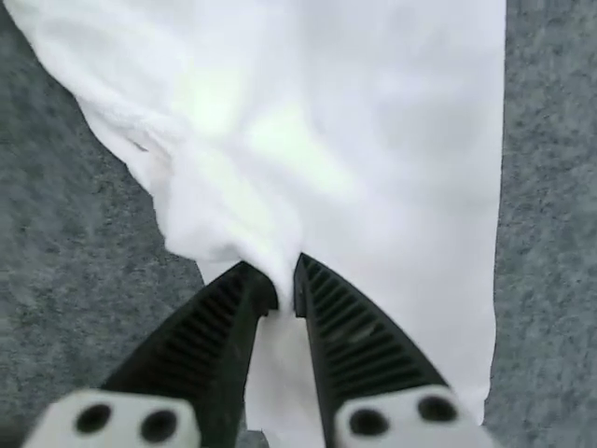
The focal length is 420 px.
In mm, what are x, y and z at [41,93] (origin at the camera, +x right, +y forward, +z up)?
(-86, 145, 42)

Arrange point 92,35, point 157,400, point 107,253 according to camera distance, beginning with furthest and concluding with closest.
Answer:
point 107,253, point 92,35, point 157,400

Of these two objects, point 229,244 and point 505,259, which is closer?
point 229,244

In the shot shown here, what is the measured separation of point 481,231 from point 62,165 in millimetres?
164

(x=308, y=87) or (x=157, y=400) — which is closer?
(x=157, y=400)

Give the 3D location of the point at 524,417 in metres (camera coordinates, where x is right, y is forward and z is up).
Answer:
(0.126, 0.231, -0.109)

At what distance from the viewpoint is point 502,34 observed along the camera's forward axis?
13.9cm

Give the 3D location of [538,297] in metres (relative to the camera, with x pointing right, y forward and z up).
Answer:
(0.111, 0.192, -0.036)

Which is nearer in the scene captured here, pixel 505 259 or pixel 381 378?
pixel 381 378

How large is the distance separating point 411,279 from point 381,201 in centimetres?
3.9

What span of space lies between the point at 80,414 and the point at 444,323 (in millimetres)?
154

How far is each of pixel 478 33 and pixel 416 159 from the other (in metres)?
0.045

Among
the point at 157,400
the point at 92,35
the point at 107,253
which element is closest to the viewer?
the point at 157,400

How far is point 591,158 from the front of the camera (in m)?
0.161

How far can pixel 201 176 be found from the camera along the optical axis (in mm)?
139

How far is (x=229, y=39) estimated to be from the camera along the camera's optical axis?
0.135 meters

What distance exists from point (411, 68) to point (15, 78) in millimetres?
133

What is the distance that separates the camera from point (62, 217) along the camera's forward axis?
16.6 cm

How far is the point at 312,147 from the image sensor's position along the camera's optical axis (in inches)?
5.84

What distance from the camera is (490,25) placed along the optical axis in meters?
0.138

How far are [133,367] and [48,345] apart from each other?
0.454 feet

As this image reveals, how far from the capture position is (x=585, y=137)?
6.19 inches

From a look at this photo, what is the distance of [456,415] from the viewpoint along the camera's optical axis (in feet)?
0.240
